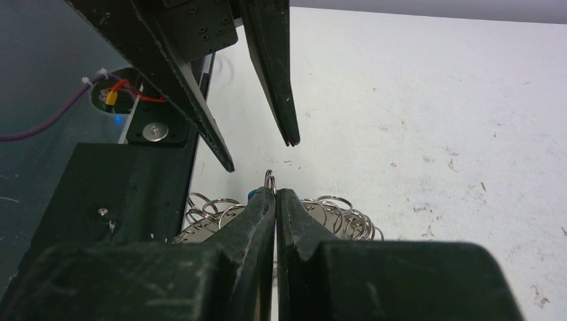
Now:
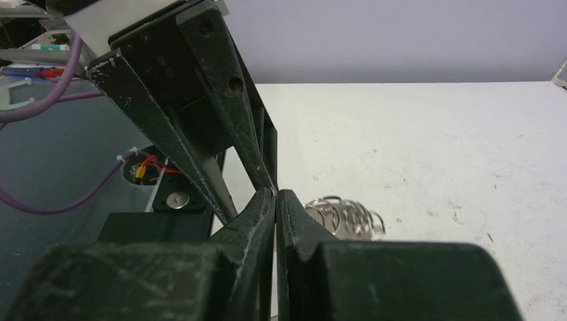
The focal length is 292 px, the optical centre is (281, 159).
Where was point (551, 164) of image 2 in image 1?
[553, 114]
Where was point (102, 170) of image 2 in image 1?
[66, 93]
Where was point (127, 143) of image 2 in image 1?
[94, 62]
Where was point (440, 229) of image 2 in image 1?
[435, 175]
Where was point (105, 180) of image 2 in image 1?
[71, 105]
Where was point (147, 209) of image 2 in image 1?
[120, 141]
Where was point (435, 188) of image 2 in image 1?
[434, 133]
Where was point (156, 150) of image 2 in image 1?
[132, 74]
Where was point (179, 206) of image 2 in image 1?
[157, 139]
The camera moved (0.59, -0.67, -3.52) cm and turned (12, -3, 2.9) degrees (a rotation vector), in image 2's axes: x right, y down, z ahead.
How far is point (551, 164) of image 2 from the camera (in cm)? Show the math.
Match in image 1: (553, 114)
Lens distortion: small
Corrected for the turn = (553, 114) rotated by (-12, 3, -2.9) degrees = (577, 160)
Shift in x = 577 - 551 = 26 px
Pixels from centre = 577 - 281 = 296 px
Depth = (focal length · move right - pixels from centre · move ahead) / shift = (292 · 0.59 - 296 · (-3.52)) / 26 = (172.28 - (-1041.92)) / 26 = 1214.2 / 26 = 46.7 cm
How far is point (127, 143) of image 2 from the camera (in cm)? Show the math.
Match in image 1: (94, 62)
Lens distortion: small
Corrected for the turn = (94, 62) rotated by (-12, 3, -2.9) degrees = (119, 137)
Shift in x = 119 - 127 = -8 px, too small to triangulate
Estimated depth ≈ 48.7 cm
